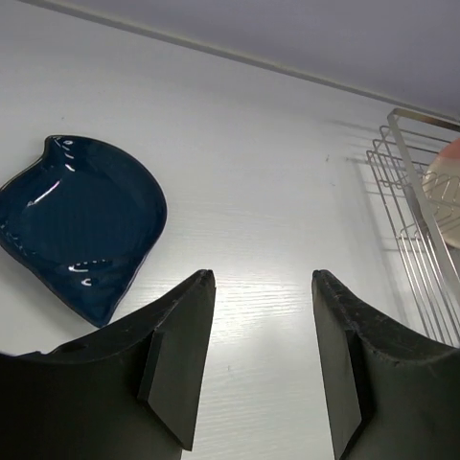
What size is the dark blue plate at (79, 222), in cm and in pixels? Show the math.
Actual size ~ 15.9 cm
Opposite edges: (36, 275), (138, 161)
Size in pixels = sqrt((138 - 36)**2 + (275 - 161)**2) = 153 px
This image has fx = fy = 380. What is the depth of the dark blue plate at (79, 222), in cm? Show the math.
Depth = focal length * actual size / size in pixels = 380 * 15.9 / 153 = 39.5 cm
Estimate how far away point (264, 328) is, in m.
0.43
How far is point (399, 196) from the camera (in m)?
0.67
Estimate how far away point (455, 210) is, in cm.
60.9
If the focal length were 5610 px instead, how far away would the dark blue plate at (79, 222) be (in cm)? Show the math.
Depth = focal length * actual size / size in pixels = 5610 * 15.9 / 153 = 583.0 cm
